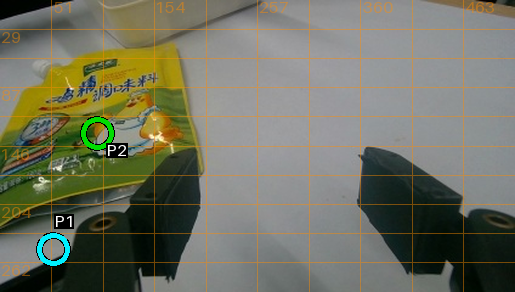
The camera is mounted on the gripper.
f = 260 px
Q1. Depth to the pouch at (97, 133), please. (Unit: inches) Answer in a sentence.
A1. The distance from the camera to the pouch at (97, 133) comes out to 7.4 inches.

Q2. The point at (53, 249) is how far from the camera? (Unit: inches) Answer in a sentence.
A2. The depth of the point at (53, 249) is 6.0 inches.

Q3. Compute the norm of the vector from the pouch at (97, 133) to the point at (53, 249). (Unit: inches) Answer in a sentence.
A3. A straight line from the pouch at (97, 133) to the point at (53, 249) would be 3.1 inches long.

